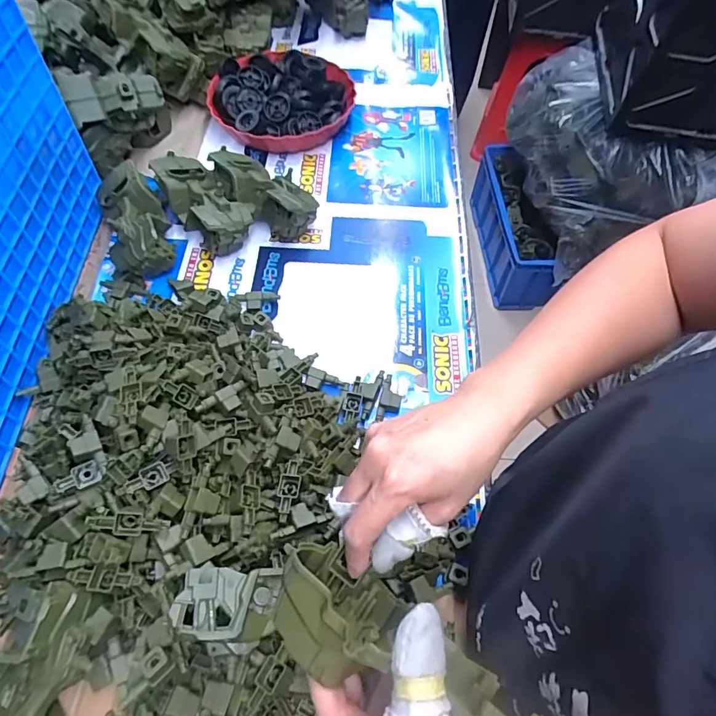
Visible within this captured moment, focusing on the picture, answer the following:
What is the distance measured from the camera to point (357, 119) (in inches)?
32.95

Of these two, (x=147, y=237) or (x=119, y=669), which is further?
(x=147, y=237)

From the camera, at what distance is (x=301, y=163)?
783 millimetres

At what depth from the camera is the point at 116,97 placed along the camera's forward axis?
0.673 metres

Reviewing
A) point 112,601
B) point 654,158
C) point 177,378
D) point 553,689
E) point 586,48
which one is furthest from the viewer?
point 586,48

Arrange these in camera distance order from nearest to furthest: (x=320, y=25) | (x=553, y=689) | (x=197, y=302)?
(x=553, y=689) → (x=197, y=302) → (x=320, y=25)

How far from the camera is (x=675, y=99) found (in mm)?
1014

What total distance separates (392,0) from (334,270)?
73.1 cm

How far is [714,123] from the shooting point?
41.49 inches

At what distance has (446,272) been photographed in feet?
2.229

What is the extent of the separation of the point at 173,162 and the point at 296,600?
63.1 cm

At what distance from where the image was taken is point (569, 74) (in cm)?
123.3

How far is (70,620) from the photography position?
1.261ft

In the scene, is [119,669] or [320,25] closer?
[119,669]

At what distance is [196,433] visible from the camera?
459mm

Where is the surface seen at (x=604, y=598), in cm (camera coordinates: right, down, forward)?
(11.0, 10.7, 21.0)

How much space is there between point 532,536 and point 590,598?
63 mm

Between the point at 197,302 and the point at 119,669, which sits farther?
the point at 197,302

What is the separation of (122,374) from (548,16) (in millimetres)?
1550

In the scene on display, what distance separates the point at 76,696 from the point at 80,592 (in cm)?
11.8

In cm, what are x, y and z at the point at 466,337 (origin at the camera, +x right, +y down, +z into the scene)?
(14.3, -2.7, 62.1)

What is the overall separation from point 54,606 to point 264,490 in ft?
0.627

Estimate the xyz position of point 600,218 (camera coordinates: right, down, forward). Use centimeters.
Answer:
(60.6, -35.0, 118.1)
